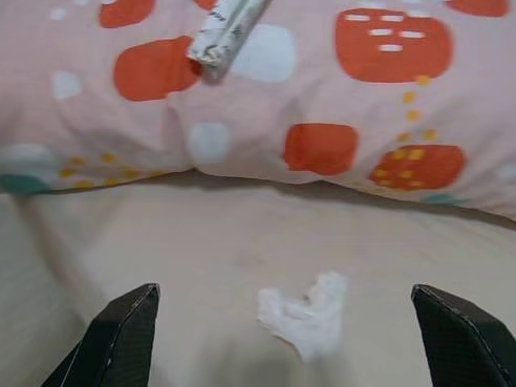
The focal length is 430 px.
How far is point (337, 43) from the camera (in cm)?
33.2
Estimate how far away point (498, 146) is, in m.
0.336
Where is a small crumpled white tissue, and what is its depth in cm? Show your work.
Pixel: (303, 312)
Edges: (267, 329), (343, 309)
Size in pixels = √((343 - 267)² + (329 - 309)²) = 79 px
Actual size ≈ 6.7 cm
Distance from the camera = focal length · actual size / size in pixels = 430 · 6.7 / 79 = 36.5 cm
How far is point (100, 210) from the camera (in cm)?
41.4
